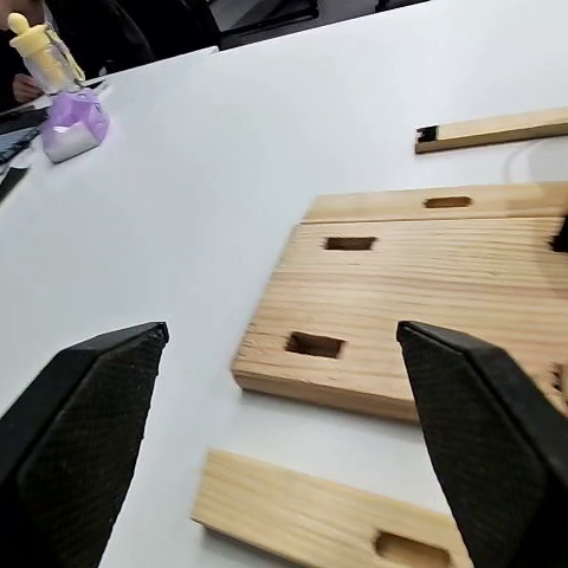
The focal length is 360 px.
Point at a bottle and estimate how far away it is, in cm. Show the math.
Position in the image: (49, 59)
Edge pixels: (26, 65), (61, 40)
Span in pixels = √((61 - 26)² + (65 - 40)²) = 43 px
True span ≈ 8.5 cm
Depth = focal length × true span / span in pixels = 360 × 8.5 / 43 = 71.2 cm
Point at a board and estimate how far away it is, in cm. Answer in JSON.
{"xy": [320, 523], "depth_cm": 16.0}
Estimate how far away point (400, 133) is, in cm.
36.2
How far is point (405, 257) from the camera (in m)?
0.23
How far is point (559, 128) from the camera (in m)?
0.28
